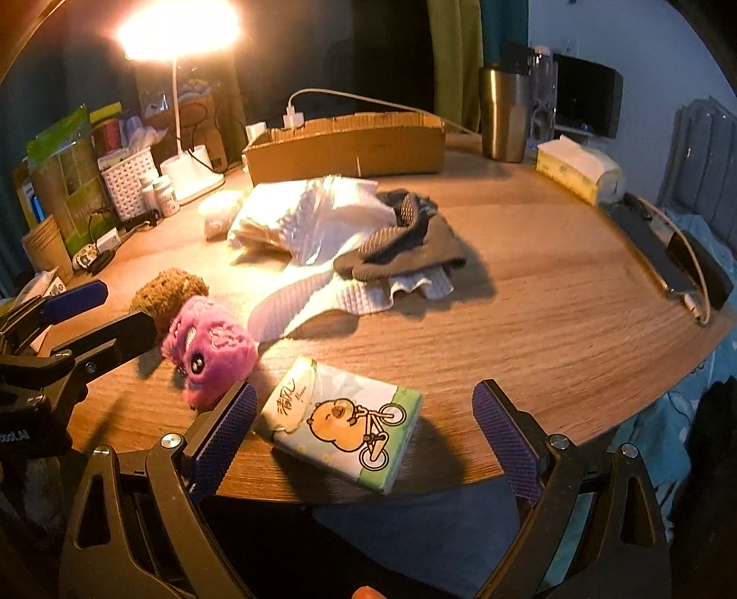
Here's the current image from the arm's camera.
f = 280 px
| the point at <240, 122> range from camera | 20 in |
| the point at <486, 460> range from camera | 4 in |
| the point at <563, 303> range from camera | 7 in |
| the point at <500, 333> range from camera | 6 in |
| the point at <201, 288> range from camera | 8 in |
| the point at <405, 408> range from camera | 4 in |
